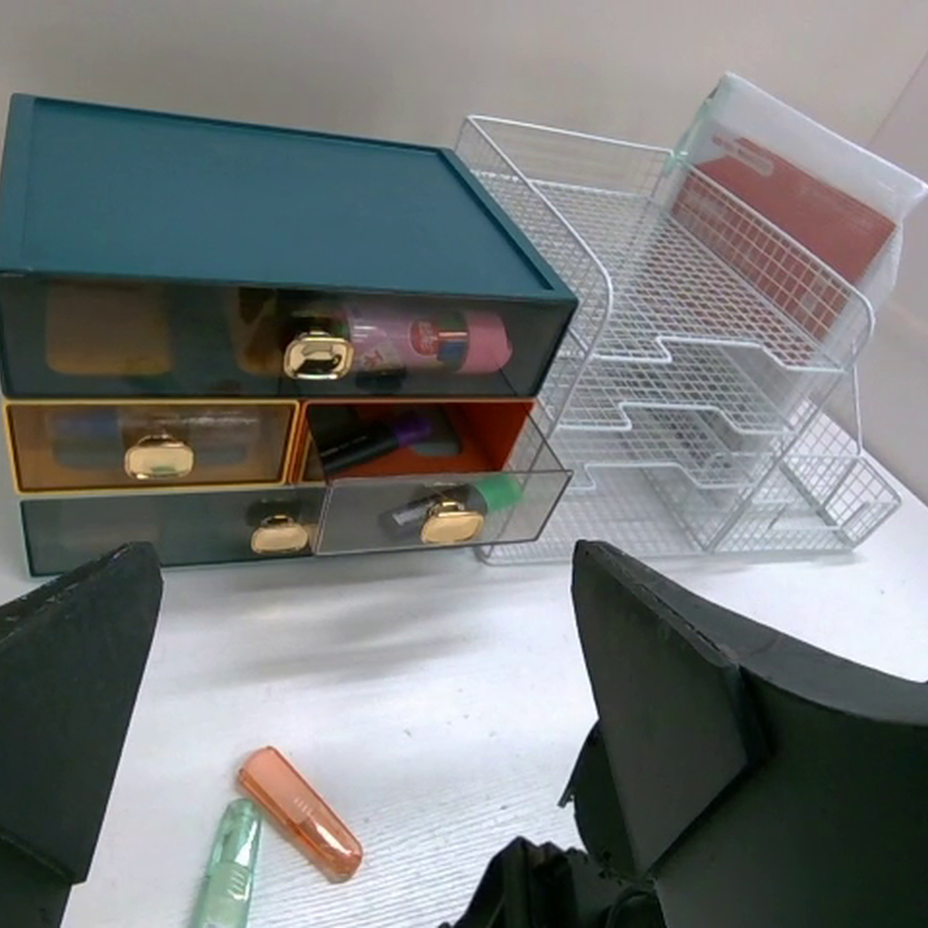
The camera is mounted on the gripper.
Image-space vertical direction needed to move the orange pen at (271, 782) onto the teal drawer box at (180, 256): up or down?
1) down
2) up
2
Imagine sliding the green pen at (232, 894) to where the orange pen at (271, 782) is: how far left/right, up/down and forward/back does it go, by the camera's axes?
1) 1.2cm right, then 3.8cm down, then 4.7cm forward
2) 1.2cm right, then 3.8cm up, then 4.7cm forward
2
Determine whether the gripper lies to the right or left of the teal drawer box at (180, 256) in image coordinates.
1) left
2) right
2
